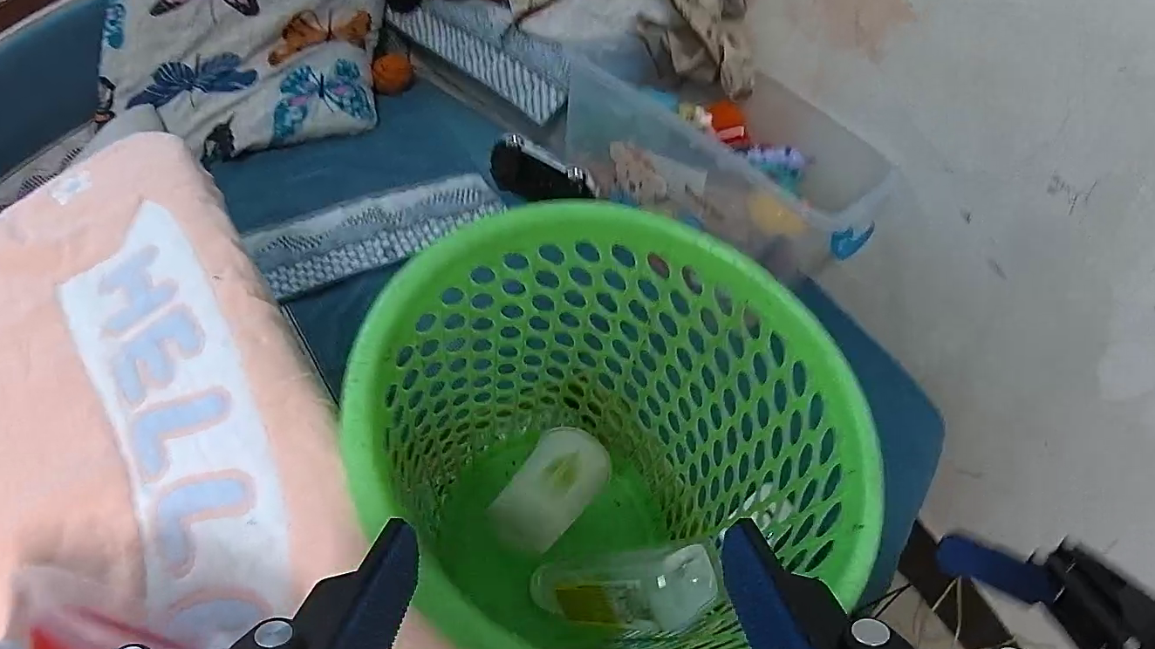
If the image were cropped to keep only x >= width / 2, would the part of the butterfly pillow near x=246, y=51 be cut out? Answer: yes
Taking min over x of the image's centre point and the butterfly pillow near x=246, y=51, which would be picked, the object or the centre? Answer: the object
